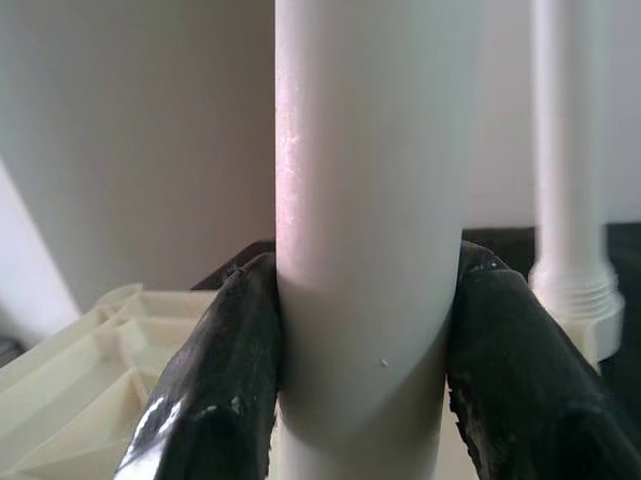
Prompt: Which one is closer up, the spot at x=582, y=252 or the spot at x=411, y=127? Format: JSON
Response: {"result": "spot at x=411, y=127"}

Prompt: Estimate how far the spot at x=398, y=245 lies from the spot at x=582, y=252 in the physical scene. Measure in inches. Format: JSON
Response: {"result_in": 9.8}

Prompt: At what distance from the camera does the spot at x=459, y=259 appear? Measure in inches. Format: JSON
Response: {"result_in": 3.1}

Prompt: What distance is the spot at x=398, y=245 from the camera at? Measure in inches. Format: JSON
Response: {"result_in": 2.6}

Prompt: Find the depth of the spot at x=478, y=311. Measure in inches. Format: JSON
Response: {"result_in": 2.7}

